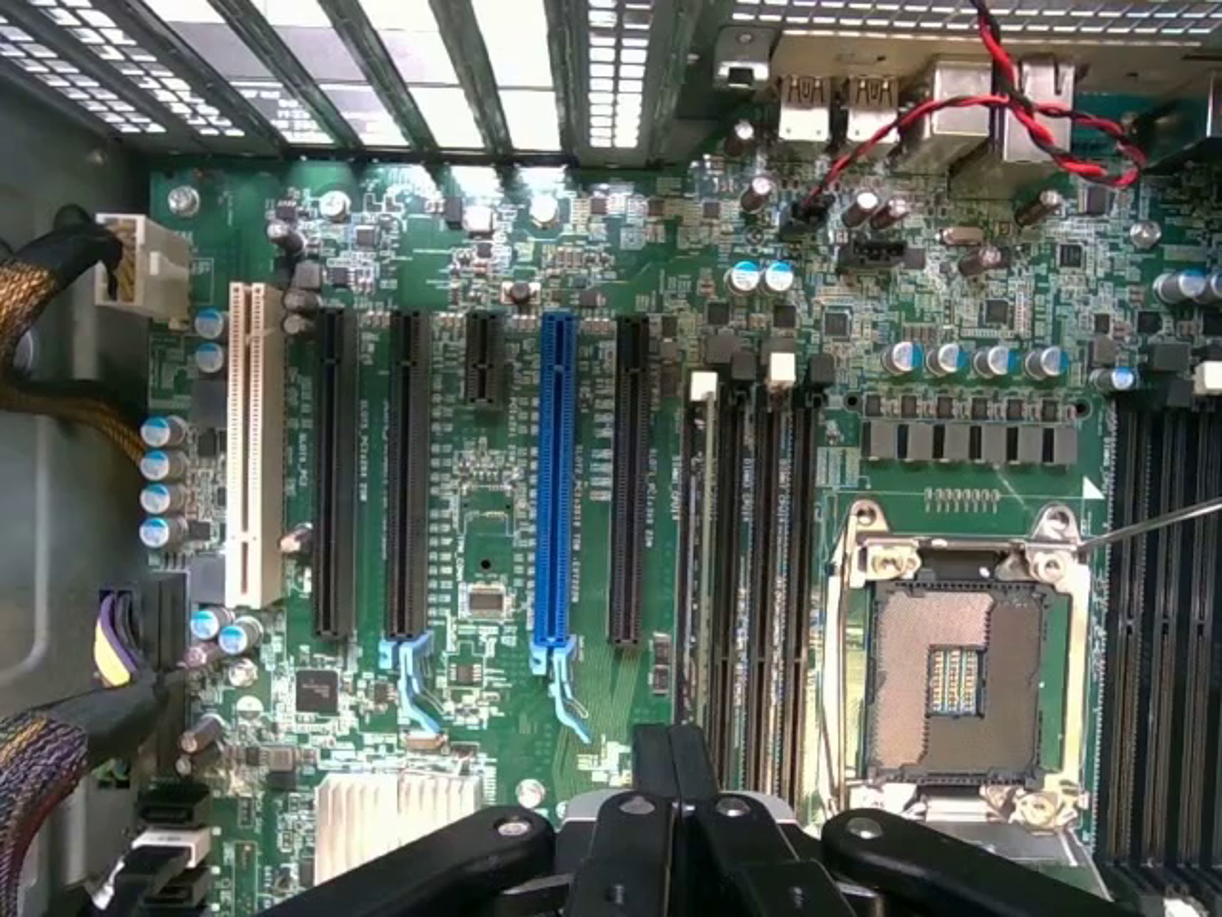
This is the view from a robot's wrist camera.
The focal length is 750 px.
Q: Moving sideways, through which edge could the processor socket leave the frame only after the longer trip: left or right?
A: left
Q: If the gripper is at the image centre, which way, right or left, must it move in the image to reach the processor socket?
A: right
